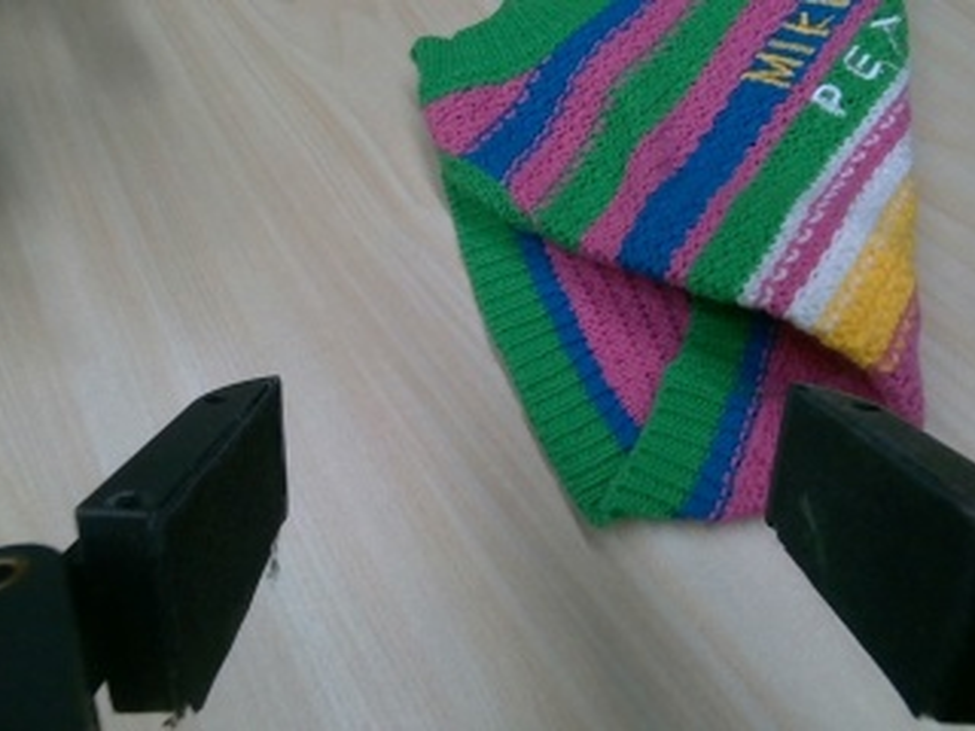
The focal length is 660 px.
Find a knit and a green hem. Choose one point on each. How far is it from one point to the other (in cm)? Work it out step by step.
Knit: pixel (714, 169), depth ≈ 17.4 cm
Green hem: pixel (671, 443), depth ≈ 16.3 cm
Difference across the image ≈ 7.2 cm
Depth difference = 17.4 − 16.3 = 1.1 cm
Straight-line distance = √(difference across the image² + depth difference²) = √(7.2² + 1.1²) = 7.3 cm
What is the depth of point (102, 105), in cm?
25.2
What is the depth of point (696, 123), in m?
0.18
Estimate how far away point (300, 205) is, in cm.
21.8
